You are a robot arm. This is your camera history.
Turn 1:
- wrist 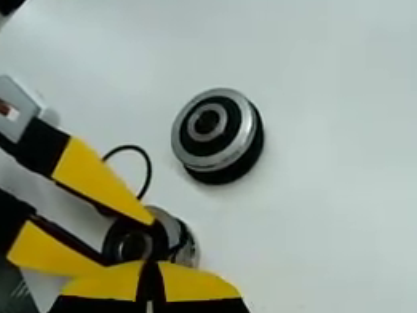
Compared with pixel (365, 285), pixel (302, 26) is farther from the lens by 0.067 m.
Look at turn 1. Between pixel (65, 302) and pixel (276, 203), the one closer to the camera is pixel (65, 302).
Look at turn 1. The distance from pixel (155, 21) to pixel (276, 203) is 0.177 m.
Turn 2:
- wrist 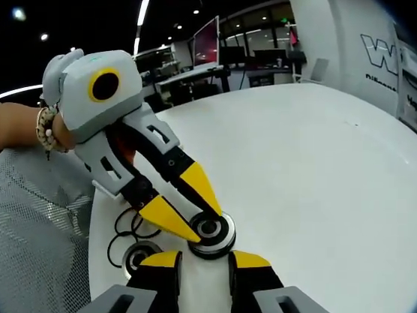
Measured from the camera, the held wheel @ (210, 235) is 0.114 m away.
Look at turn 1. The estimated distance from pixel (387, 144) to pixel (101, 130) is 0.170 m.
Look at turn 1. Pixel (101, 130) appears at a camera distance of 0.215 m.
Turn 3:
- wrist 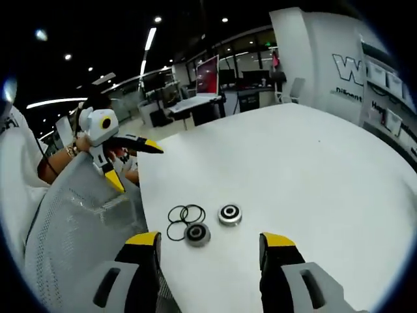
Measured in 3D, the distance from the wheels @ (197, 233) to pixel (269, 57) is 3.564 m.
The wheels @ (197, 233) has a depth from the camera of 0.197 m.
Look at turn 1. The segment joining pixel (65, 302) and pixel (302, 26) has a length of 0.176 m.
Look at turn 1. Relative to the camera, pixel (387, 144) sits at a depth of 0.130 m.
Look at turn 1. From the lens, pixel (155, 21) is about 0.246 m away.
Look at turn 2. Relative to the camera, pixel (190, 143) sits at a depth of 0.294 m.
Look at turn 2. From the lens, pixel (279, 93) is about 0.536 m away.
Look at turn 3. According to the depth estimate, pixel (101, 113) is 0.198 m from the camera.
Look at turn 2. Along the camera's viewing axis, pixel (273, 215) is 0.139 m out.
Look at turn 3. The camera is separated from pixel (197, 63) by 3.994 m.
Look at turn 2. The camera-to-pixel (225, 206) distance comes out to 0.160 m.
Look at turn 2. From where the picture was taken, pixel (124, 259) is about 0.100 m away.
